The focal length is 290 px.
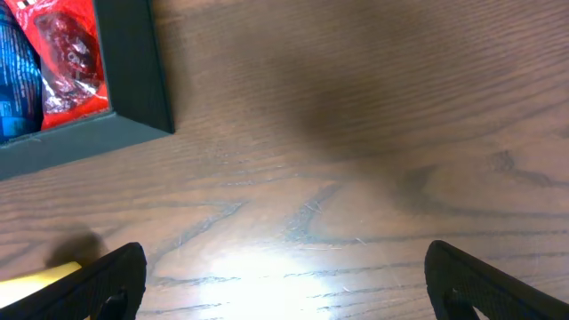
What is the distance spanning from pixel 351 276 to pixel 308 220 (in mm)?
56

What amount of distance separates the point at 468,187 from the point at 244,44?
0.224m

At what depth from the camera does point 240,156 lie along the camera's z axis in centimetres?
25.1

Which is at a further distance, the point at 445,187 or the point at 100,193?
the point at 100,193

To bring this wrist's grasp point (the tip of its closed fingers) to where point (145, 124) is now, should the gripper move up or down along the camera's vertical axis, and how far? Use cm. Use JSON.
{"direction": "up", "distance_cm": 6.0}

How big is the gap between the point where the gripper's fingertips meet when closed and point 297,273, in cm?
15.4

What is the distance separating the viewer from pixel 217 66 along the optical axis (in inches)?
10.29

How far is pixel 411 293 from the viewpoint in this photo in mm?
226

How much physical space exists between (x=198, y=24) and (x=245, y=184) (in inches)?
6.13

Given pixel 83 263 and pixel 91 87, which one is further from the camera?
pixel 83 263

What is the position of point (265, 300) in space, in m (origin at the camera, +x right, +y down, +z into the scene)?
(-0.014, 0.117, 0.237)

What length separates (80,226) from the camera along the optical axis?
260 millimetres

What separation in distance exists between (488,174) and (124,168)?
0.309 metres

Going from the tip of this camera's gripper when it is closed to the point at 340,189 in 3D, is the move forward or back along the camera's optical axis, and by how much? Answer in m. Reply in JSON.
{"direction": "forward", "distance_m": 0.144}

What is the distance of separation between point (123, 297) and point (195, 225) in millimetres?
167

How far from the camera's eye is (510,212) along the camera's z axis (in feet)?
0.732

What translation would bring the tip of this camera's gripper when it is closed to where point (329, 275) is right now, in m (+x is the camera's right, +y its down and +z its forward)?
(0.039, 0.060, 0.139)

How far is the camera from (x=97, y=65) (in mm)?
232

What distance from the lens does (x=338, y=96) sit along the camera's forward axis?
247 mm

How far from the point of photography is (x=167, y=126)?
9.98 inches

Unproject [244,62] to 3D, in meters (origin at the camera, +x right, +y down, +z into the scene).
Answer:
(-0.034, -0.086, 0.259)

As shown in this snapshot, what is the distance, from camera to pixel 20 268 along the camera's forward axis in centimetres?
26.2

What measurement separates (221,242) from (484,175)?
22.1cm

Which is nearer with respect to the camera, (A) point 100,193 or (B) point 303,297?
(B) point 303,297

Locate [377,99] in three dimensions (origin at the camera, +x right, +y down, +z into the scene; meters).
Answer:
(0.081, -0.050, 0.243)
